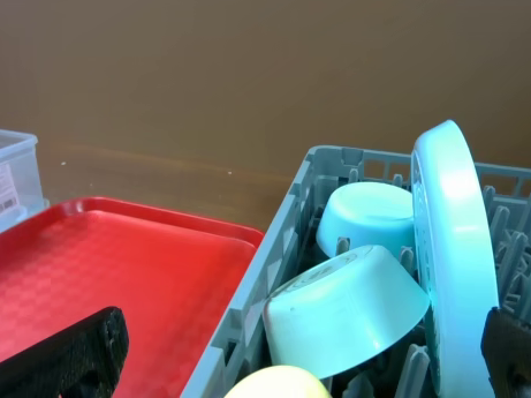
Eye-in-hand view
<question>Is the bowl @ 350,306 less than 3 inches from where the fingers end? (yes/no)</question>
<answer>No.</answer>
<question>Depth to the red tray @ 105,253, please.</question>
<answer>16.4 inches.</answer>
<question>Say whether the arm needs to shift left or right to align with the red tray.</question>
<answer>Left.</answer>
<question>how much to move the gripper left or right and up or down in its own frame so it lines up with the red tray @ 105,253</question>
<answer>8.9 inches left, 6.6 inches down.</answer>
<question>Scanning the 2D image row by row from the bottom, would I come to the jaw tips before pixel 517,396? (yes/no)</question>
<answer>No.</answer>
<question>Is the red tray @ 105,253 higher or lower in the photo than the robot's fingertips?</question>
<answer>Higher.</answer>
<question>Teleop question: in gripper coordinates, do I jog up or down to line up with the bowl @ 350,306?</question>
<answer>Down.</answer>
